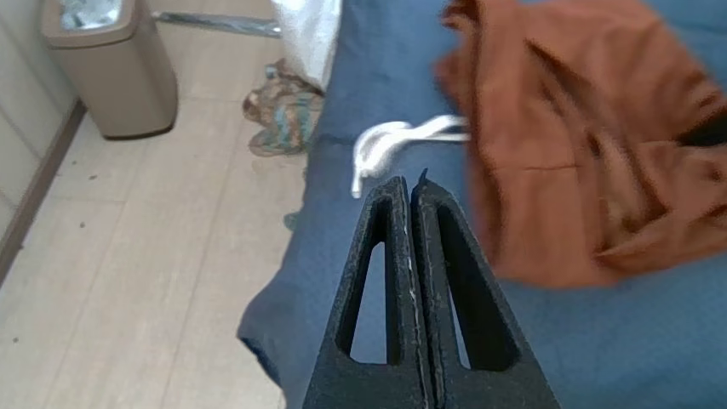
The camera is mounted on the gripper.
- Distance of the point at <192, 168> relative to the garment seen at <607, 131>? Give it in inches. Reply in plain English.
- ~39.1 inches
- Distance of the point at <474, 149> relative to the point at <196, 310>? Give it in inches. Reply in plain English.
- ~31.0 inches
- Distance of the point at <627, 167> relative to the point at <21, 275>? Give it in inches. Reply in plain English.
- ~45.0 inches
- Distance of the point at <334, 257> relative to the point at <254, 275>? Give it in inches. Reply in plain English.
- ~25.7 inches
- Depth of the garment seen at <607, 131> from the viewer? Give it in inches. Reply in plain English.
- 17.5 inches, roughly.
- Which is at less depth: the point at <334, 257> or the point at <254, 275>? Reply in plain English.
- The closer one is the point at <334, 257>.
- Of the two, the point at <196, 310> and the point at <474, 149>, which one is farther back? Reply in plain English.
- The point at <196, 310> is the farther one.
